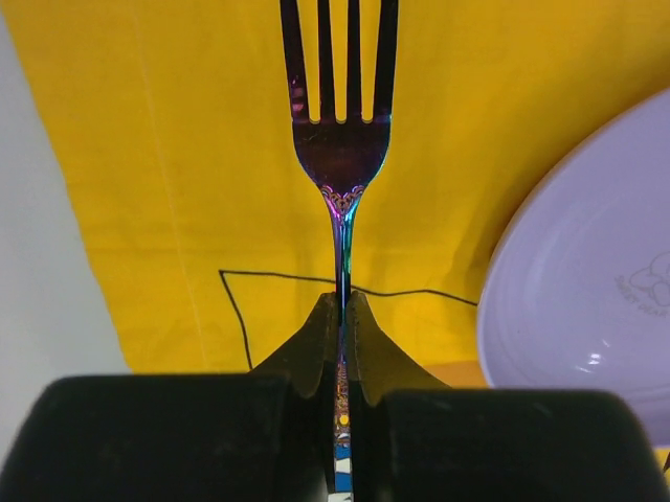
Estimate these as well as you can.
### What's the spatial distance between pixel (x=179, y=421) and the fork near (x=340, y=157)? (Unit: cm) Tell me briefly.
Close to 9.8 centimeters.

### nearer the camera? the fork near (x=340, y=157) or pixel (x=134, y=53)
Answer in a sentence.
The closer one is the fork near (x=340, y=157).

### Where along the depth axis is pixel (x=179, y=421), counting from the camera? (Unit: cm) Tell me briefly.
3.1 centimeters, roughly.

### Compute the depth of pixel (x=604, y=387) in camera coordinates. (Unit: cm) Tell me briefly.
Roughly 22.6 centimeters.

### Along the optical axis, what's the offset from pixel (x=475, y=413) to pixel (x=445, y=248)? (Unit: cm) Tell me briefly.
By about 15.5 centimeters.

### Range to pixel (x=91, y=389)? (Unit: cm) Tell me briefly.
About 3.3 centimeters.

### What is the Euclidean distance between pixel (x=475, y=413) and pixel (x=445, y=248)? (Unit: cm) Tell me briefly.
Estimated: 16.0 centimeters.

